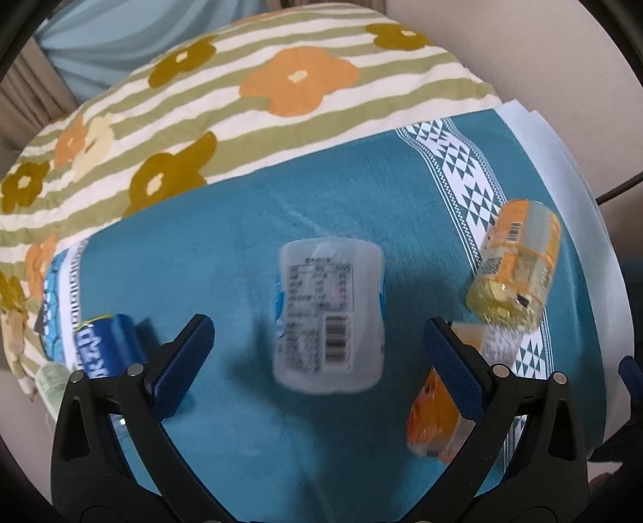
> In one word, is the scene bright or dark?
Bright
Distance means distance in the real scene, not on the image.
> Between the spot at x=194, y=206 and the spot at x=280, y=456, how far is it?
0.22 m.
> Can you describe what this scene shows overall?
Several packaged items, including a translucent white plastic container, a blue can and a jar with an orange label, sit on a blue cloth with a patterned border. A striped, flowered fabric lies behind them. Two dark gripper fingers reach in from the bottom of the view.
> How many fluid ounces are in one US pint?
There are 16 US fluid ounces in one US pint.
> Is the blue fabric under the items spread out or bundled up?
It is spread out mostly flat.
